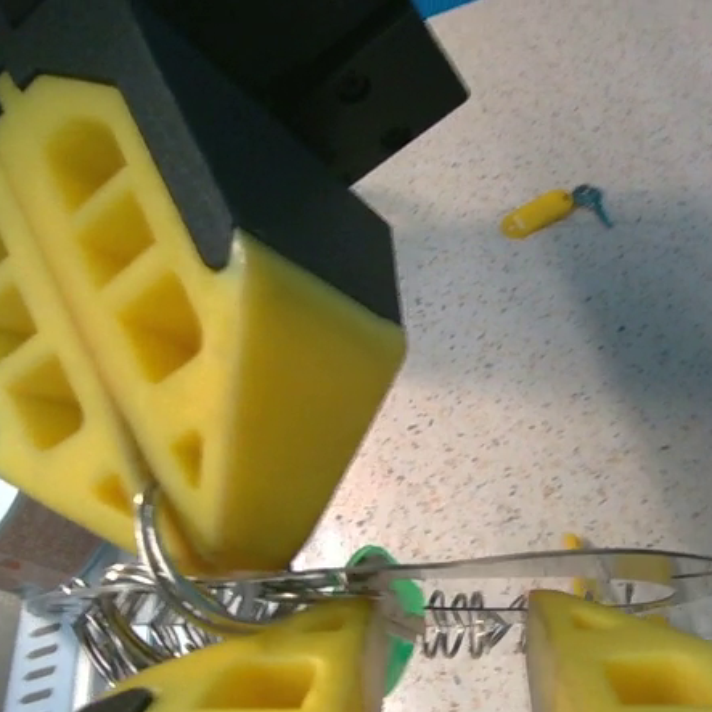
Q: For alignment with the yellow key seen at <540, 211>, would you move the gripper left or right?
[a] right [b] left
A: [a]
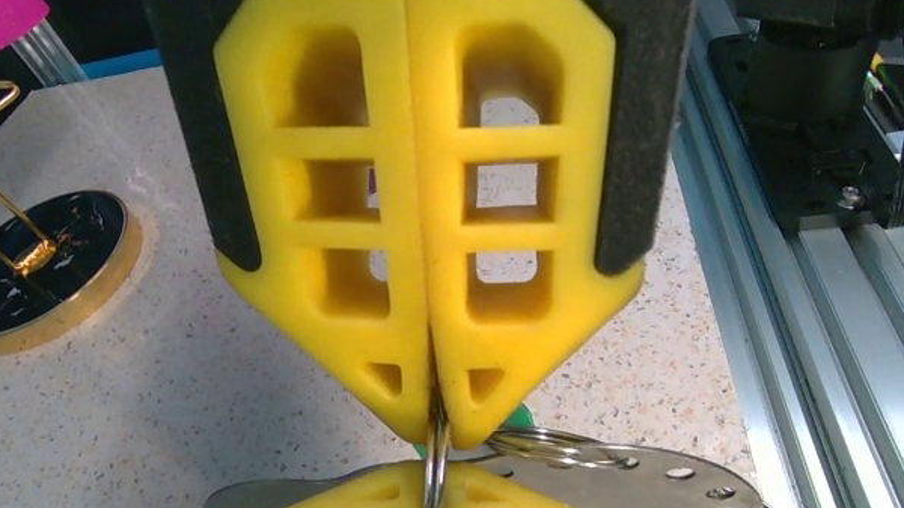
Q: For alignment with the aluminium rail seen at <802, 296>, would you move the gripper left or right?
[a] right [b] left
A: [a]
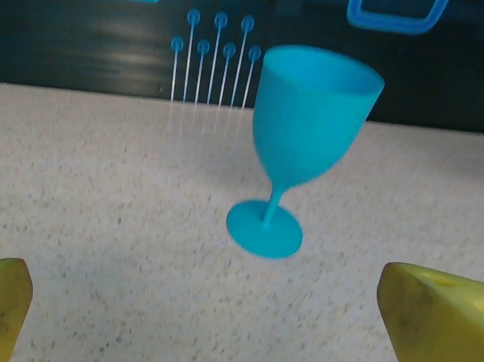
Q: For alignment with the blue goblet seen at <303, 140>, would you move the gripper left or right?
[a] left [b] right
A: [b]
